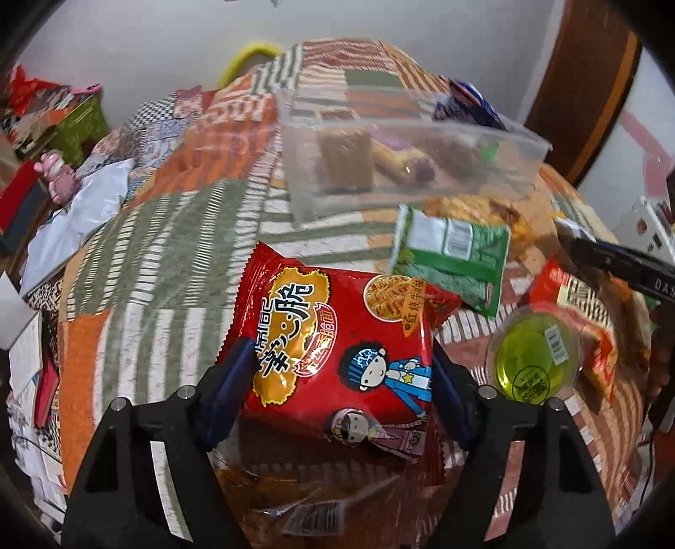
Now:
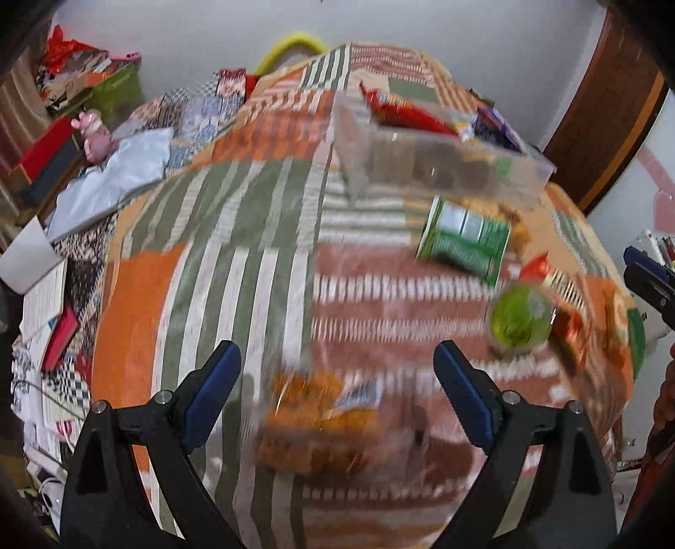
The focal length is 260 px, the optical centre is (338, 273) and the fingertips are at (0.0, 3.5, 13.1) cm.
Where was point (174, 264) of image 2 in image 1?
[101, 331]
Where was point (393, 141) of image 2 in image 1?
[337, 136]
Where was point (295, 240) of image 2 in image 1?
[226, 287]
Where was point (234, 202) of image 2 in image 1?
[158, 246]
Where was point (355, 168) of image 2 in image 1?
[297, 179]
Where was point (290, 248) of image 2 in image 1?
[220, 299]
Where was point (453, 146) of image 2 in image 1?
[424, 133]
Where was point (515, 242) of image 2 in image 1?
[515, 247]
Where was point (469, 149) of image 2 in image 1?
[444, 134]
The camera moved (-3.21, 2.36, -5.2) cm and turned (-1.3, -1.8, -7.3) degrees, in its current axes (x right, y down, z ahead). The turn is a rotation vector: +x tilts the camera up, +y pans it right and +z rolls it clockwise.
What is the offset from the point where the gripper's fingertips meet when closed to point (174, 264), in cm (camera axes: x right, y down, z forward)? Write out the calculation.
In image 1: (101, 331)
Lens distortion: too large to triangulate
Depth ≈ 17.2 cm
Right of the camera ≈ -12.7 cm
Down from the camera ≈ -0.6 cm
Offset = (right, down, depth) − fingertips = (-12.7, -0.6, 17.2) − (0.0, 3.5, 13.1) = (-12.7, -4.1, 4.1) cm
Between the fingers? no
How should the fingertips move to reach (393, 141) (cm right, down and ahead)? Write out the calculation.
In image 1: (337, 136)
Lens distortion: too large to triangulate
Depth ≈ 18.9 cm
Right of the camera ≈ 4.5 cm
Down from the camera ≈ -10.7 cm
Offset = (right, down, depth) − fingertips = (4.5, -10.7, 18.9) − (0.0, 3.5, 13.1) = (4.5, -14.2, 5.8) cm
Between the fingers? no
